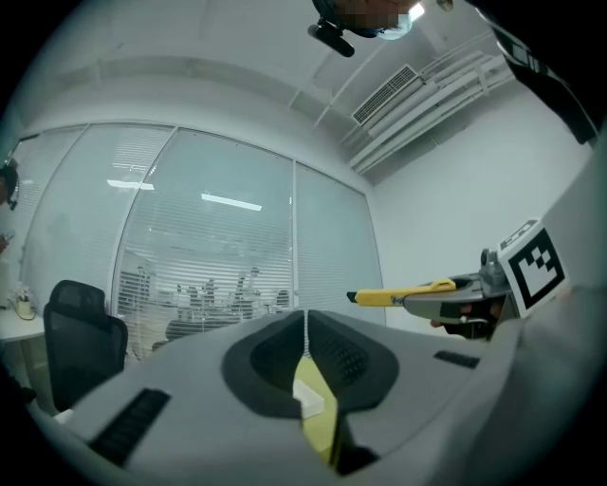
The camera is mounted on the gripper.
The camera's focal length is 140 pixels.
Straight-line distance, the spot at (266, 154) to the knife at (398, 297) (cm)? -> 135.6
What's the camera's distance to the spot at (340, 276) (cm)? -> 112.9
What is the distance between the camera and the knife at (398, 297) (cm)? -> 17.1
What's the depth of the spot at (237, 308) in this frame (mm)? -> 708
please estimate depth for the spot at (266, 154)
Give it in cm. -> 112.5
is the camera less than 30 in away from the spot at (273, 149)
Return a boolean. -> False
